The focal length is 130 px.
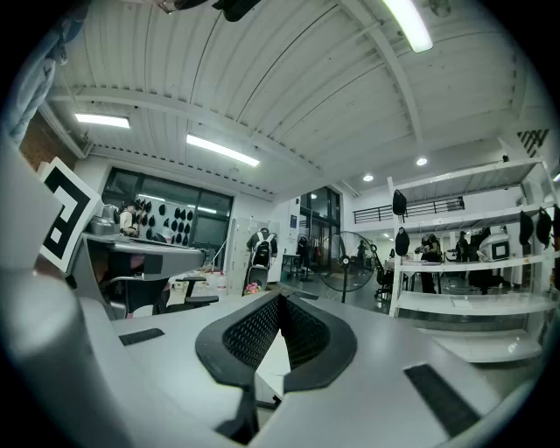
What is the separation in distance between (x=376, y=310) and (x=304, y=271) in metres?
3.050

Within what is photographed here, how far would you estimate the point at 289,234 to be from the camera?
442.2 centimetres

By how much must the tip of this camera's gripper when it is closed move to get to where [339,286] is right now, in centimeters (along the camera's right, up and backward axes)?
(76.4, -72.3, -144.8)

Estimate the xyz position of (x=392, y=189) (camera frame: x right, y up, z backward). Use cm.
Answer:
(122.7, 41.2, -117.2)

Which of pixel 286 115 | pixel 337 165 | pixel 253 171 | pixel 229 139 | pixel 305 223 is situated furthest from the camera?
pixel 305 223

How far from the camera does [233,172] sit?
10.033 ft

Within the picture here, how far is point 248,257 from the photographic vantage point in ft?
10.154

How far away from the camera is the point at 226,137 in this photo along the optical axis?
1.918 metres

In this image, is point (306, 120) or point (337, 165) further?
point (337, 165)

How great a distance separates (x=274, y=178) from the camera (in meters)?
3.200

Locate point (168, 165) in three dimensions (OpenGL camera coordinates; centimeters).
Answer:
(-271.1, 147.7, -245.7)

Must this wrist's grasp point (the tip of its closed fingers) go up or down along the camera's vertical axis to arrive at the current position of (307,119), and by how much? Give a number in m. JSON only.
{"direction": "up", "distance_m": 1.537}

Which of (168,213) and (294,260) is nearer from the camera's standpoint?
(168,213)

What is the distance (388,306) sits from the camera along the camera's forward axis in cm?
161.3

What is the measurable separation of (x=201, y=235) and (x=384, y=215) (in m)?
8.047

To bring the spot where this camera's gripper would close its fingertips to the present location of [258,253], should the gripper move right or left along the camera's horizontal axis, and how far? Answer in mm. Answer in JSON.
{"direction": "left", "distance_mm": 354}

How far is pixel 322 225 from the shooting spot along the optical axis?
5963mm

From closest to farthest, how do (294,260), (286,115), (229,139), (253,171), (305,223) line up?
(286,115), (229,139), (253,171), (294,260), (305,223)

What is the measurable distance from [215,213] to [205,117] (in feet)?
8.252

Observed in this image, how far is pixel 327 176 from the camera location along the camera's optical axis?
2.597 m

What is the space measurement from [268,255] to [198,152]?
251.2 centimetres

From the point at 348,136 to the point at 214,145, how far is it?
203.0cm

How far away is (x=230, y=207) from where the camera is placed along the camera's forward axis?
3737 millimetres

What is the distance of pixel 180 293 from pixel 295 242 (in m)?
3.582

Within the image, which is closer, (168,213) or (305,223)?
(168,213)

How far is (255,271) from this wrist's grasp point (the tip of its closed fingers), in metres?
2.043

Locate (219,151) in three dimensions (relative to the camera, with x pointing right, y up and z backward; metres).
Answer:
(-0.950, 1.160, -1.775)
